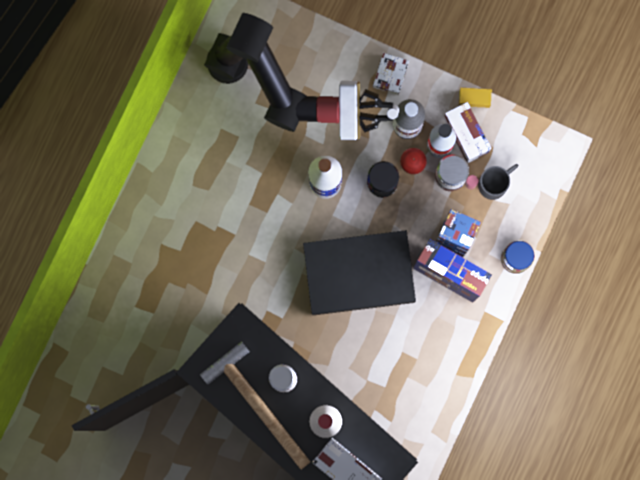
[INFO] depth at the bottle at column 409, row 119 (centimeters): 422
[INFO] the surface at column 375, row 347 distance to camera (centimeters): 435
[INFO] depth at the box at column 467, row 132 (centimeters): 432
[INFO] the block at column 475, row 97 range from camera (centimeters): 437
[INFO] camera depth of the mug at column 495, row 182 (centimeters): 438
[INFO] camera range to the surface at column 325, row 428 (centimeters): 361
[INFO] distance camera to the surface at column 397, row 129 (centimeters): 433
